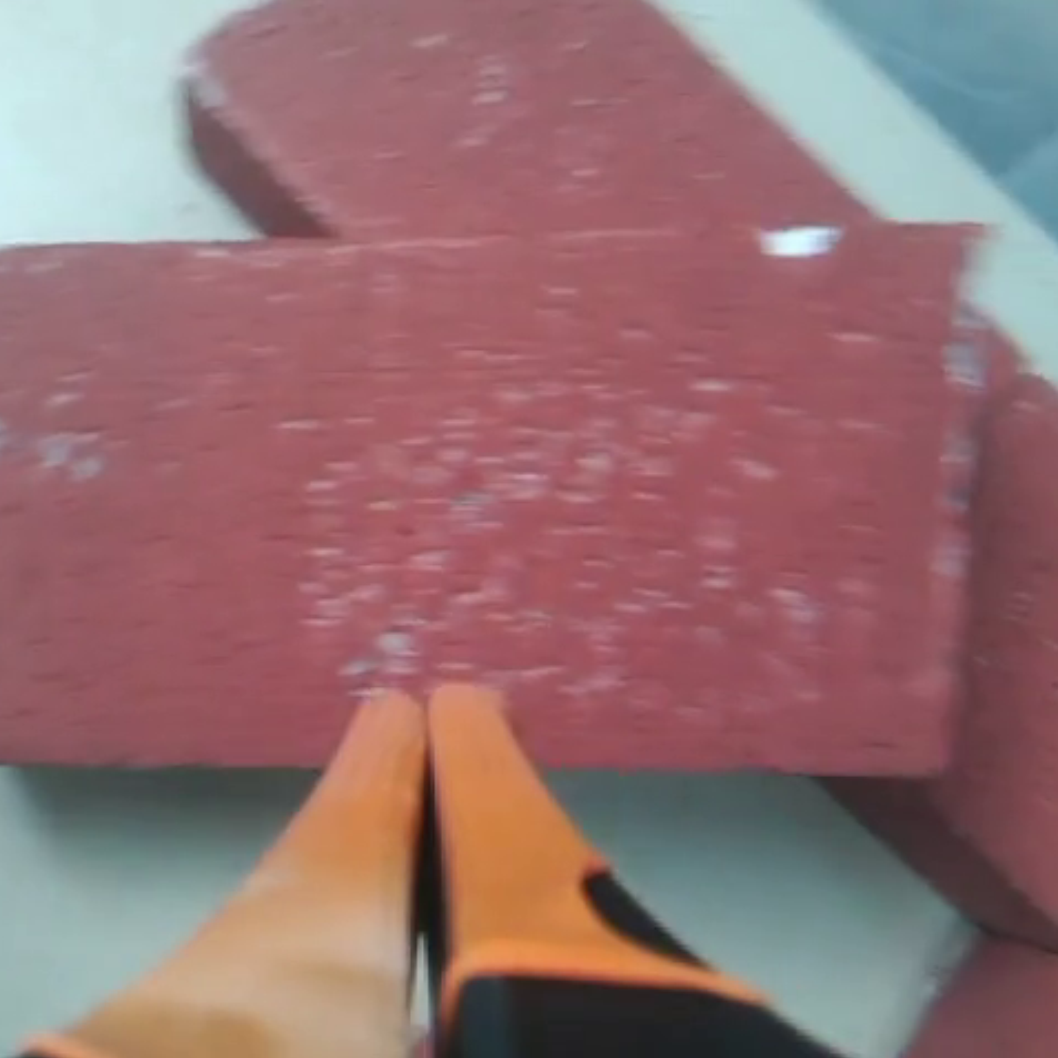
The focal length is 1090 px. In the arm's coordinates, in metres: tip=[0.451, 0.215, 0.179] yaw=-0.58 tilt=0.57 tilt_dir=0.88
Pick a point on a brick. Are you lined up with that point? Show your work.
Brick: at (242, 484)
Where the gripper would land: (372, 733)
Error right in the picture ≈ -0.033 m
Error up in the picture ≈ 0.054 m
Picture right, in the arm's axes = (cos(yaw), sin(yaw)) = (cos(-0.58), sin(-0.58)) = (0.836, -0.548)
Picture up, in the arm's axes = (-sin(yaw), cos(yaw)) = (0.548, 0.836)
Move = error right · picture right + error up · picture up = -0.033 · (0.836, -0.548) + 0.054 · (0.548, 0.836) = (0.002, 0.063) m
Target = tip + move = (0.451, 0.215) + (0.002, 0.063) = (0.453, 0.278) m
Distance to move = √(0.002² + 0.063²) = 0.063 m
Lined up (within 0.02 m)? 0.063 ≥ 0.02, so no
